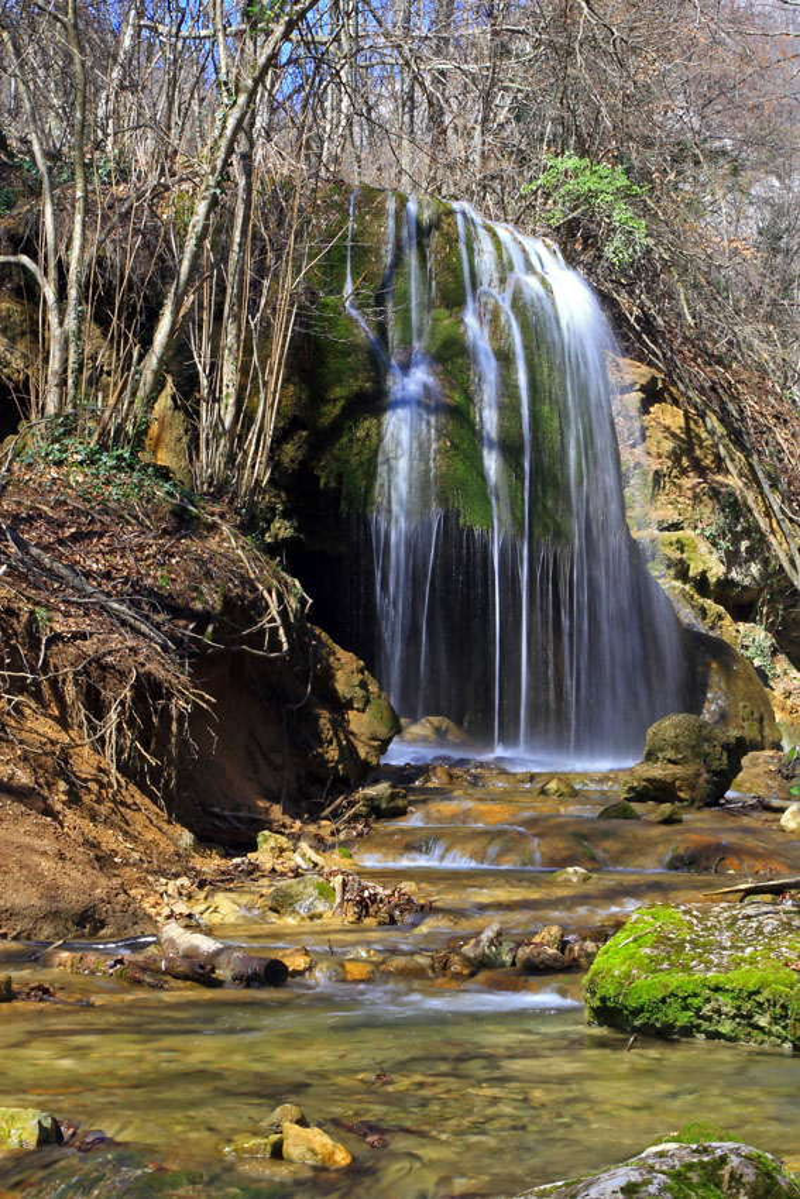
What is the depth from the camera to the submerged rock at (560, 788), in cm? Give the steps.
Edge pixels: (538, 788), (576, 788)
Physical size across the view ≈ 30.2 cm
Size in pixels = 576 - 538 = 38 px
Focal length ≈ 1130 px
Distance = focal length × physical size / size in pixels = 1130 × 30.2 / 38 = 898.1 cm
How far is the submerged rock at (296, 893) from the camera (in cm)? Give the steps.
Edge pixels: (265, 897), (335, 897)
Physical size across the view ≈ 36.0 cm
Size in pixels = 335 - 265 = 70 px
Distance = focal length × physical size / size in pixels = 1130 × 36.0 / 70 = 581.1 cm
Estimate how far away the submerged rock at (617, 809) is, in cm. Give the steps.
Edge pixels: (596, 817), (639, 817)
Physical size across the view ≈ 31.4 cm
Size in pixels = 639 - 596 = 43 px
Distance = focal length × physical size / size in pixels = 1130 × 31.4 / 43 = 825.2 cm
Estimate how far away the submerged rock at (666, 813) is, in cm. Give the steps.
Edge pixels: (644, 817), (682, 812)
Physical size across the view ≈ 27.4 cm
Size in pixels = √((682 - 644)² + (817 - 812)²) = 38 px
Distance = focal length × physical size / size in pixels = 1130 × 27.4 / 38 = 814.8 cm
